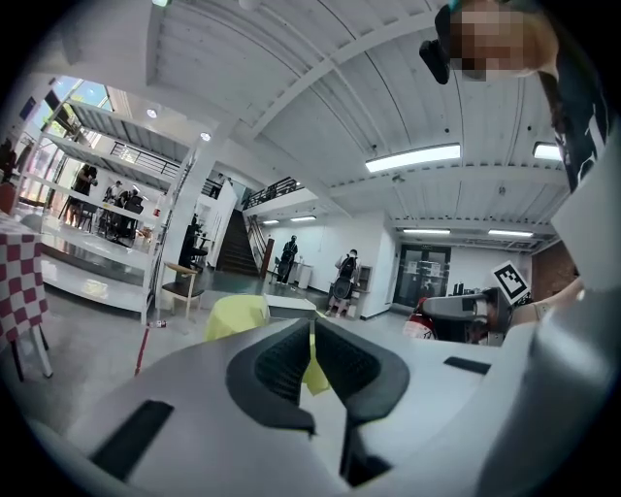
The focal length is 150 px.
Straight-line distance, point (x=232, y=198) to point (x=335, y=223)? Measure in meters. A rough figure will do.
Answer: They're about 3.1 meters apart.
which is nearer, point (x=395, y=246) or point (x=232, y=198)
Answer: Should be point (x=232, y=198).
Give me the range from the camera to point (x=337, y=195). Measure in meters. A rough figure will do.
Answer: The camera is 3.1 meters from point (x=337, y=195).
